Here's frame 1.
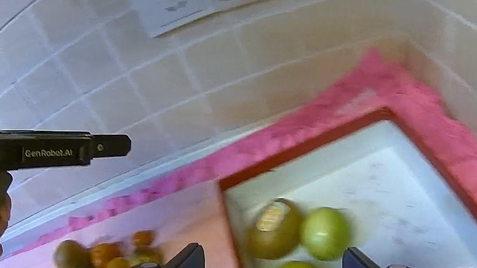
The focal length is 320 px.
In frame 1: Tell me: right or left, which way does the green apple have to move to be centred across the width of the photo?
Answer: Left.
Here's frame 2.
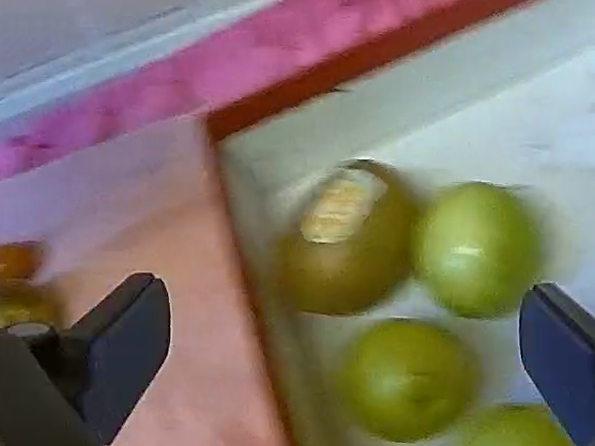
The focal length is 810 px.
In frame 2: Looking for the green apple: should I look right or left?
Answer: Right.
